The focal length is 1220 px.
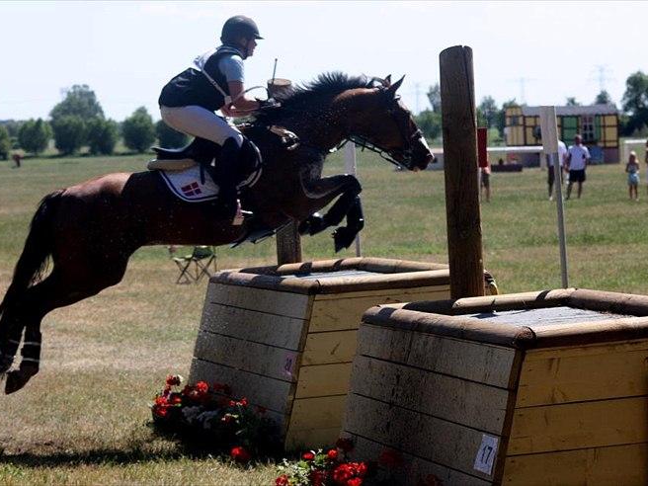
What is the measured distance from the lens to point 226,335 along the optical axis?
7.52 metres

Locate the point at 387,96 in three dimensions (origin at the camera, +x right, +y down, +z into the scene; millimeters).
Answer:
(421, -970, 8048)

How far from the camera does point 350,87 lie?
8.20 meters

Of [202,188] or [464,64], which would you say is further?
[202,188]

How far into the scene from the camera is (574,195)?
32.5 m

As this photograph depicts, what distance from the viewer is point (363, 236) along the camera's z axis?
2330cm

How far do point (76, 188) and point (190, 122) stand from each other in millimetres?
790

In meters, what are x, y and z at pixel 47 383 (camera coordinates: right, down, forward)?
(-2.18, 1.11, 9.59)

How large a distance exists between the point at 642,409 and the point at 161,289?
12086 mm

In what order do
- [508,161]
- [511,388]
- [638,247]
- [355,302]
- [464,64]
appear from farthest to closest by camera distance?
[508,161]
[638,247]
[355,302]
[464,64]
[511,388]

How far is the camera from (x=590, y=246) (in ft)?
62.7

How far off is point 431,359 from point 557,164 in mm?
2871

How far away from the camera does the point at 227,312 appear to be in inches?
297

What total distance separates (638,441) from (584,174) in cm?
2725

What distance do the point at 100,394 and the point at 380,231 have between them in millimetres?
15535

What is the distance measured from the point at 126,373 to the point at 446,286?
13.0 feet

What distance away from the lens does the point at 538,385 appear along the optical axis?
431cm

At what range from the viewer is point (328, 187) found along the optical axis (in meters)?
7.88

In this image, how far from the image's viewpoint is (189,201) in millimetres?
7314

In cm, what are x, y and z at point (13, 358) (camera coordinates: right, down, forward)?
(-188, 70, 736)

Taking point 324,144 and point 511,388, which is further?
point 324,144

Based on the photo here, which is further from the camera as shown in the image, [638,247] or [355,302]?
[638,247]

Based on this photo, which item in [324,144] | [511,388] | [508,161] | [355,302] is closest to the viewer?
[511,388]
